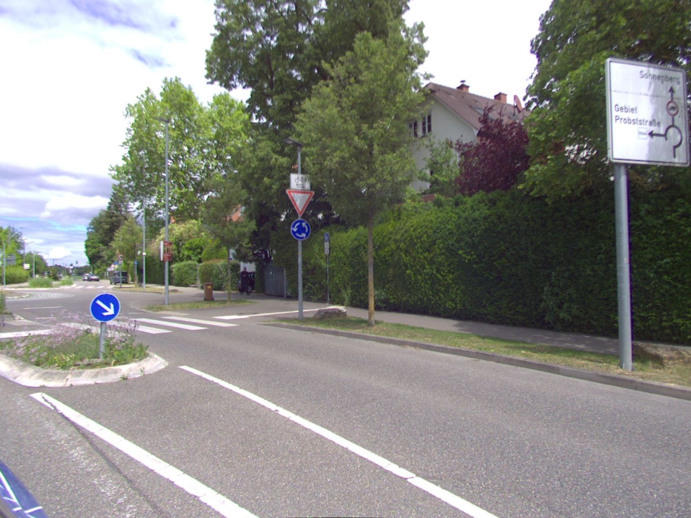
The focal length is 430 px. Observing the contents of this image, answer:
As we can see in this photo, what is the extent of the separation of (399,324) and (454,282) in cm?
230

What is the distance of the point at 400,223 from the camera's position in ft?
52.6

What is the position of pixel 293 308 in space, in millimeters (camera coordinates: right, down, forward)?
(-2181, 2028, 18078)

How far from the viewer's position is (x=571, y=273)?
10.3m

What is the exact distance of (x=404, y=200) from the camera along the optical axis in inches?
441

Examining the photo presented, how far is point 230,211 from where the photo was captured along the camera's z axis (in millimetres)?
19225

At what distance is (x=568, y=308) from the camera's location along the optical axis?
10.4m

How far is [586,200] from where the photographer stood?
34.9 ft

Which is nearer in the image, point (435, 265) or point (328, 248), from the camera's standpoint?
point (435, 265)

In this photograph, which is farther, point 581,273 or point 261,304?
point 261,304

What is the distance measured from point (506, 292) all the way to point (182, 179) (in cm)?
4737

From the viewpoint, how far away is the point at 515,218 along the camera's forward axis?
461 inches

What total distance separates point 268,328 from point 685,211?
981cm

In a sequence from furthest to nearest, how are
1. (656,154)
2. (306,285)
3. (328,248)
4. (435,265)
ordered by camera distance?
(306,285)
(328,248)
(435,265)
(656,154)

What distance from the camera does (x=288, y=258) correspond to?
22.1 meters

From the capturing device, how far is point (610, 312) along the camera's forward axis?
9.79m

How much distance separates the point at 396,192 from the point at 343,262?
25.8ft

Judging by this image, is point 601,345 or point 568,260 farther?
point 568,260

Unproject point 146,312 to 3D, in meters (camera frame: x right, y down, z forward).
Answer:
(-7.73, 2.03, 16.60)

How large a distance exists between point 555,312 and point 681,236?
3034 millimetres

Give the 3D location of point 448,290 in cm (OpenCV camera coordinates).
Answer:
(324, 96, 1359)

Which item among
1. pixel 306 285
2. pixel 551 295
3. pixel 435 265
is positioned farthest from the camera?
pixel 306 285

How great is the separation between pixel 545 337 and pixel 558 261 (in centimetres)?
197
